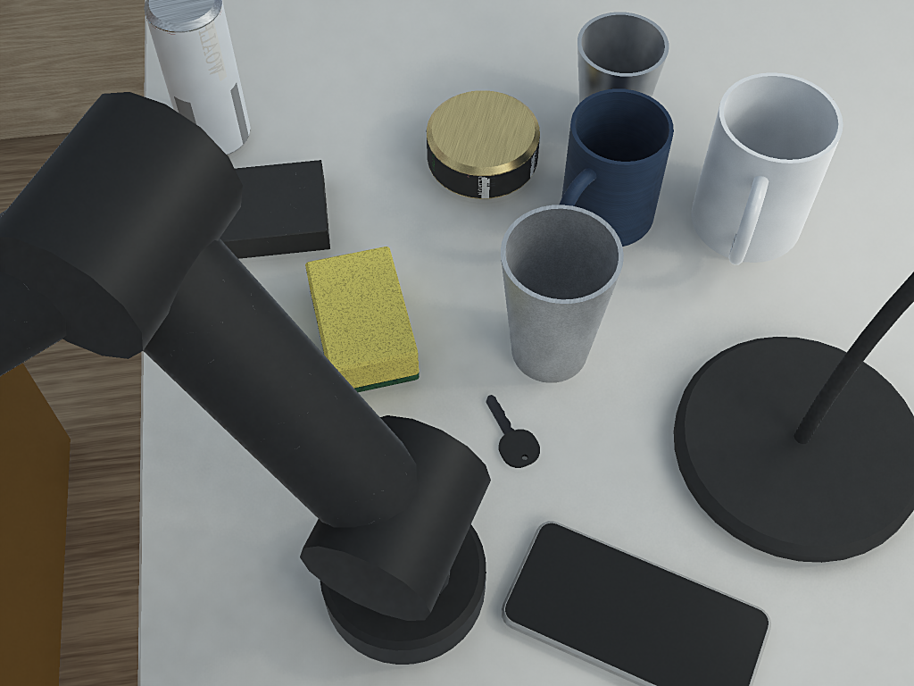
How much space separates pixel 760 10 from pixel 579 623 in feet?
1.858

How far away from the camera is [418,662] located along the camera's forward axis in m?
0.663

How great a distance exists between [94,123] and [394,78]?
494 millimetres

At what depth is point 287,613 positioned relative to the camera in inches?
26.94

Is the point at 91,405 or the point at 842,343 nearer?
the point at 842,343

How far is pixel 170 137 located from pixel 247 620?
338mm

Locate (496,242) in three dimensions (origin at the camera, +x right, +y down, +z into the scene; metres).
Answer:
(0.029, -0.074, 0.833)

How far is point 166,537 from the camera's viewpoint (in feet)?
2.331

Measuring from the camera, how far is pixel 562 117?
0.899 metres

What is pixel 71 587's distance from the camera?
1582 millimetres

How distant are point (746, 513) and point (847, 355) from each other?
12.1cm

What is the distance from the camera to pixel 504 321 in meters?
0.796

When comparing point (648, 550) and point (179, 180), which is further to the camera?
point (648, 550)

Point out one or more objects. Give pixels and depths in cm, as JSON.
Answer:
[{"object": "key", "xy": [513, 439], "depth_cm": 74.3}, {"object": "can", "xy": [483, 144], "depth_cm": 83.8}]

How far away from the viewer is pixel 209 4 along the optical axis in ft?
2.540

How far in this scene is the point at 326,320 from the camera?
2.478ft

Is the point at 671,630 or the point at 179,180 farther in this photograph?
the point at 671,630

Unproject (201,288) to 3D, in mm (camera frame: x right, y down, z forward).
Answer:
(-106, -22, 469)
